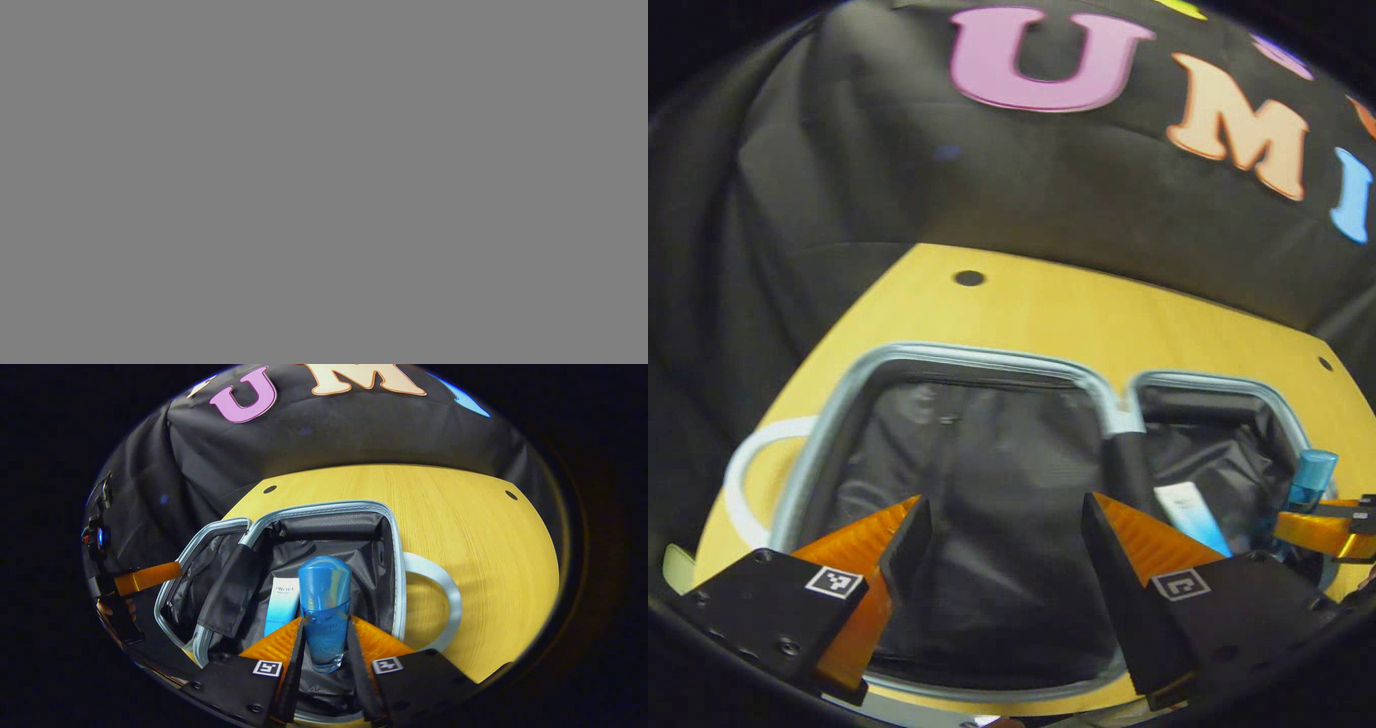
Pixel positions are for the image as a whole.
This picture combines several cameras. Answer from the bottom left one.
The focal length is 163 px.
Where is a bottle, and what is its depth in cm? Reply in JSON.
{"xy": [324, 606], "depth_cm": 11.1}
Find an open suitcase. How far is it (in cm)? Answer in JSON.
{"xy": [390, 530], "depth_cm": 19.3}
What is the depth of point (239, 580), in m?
0.221
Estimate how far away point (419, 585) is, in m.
0.205
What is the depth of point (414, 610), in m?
0.185
